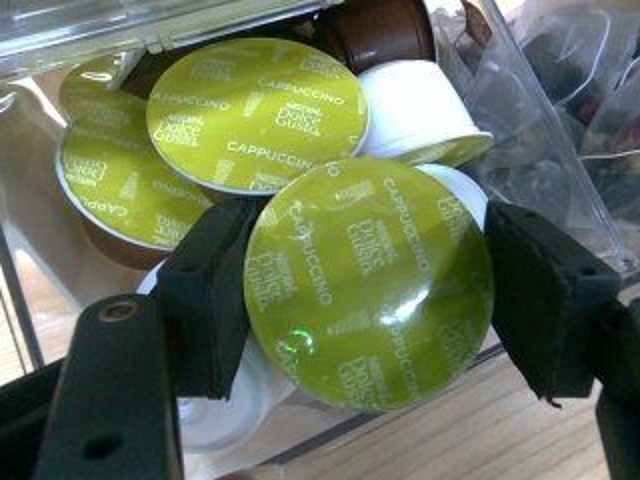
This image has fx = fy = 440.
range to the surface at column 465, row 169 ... 139 mm
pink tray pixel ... can't see any pink tray
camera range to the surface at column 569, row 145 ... 132 mm
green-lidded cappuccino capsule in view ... yes
